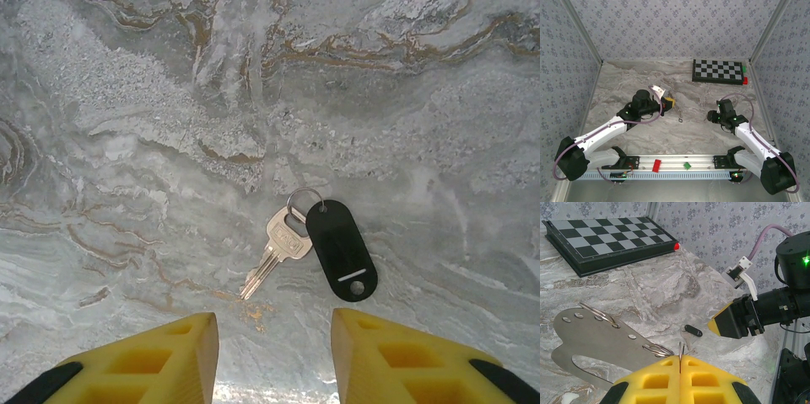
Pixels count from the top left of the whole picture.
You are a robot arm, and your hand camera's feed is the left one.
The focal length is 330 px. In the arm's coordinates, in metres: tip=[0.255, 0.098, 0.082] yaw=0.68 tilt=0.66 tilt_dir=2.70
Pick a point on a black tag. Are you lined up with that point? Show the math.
Black tag: at (340, 247)
Spot straight below the gripper: (320, 295)
Offset right in the image ≈ 0.010 m
Offset up in the image ≈ 0.022 m
Image right, in the arm's axes = (cos(yaw), sin(yaw)) = (cos(0.68), sin(0.68)) = (0.778, 0.629)
Image up, in the arm's axes = (-sin(yaw), cos(yaw)) = (-0.629, 0.778)
Move = offset right × image right + offset up × image up = 0.010 × (0.778, 0.629) + 0.022 × (-0.629, 0.778) = (-0.006, 0.023) m
New position = tip + move = (0.255, 0.098) + (-0.006, 0.023) = (0.249, 0.121) m
Distance to move = √((-0.006)² + 0.023²) = 0.024 m
Lined up (within 0.02 m)? 0.024 ≥ 0.02, so no
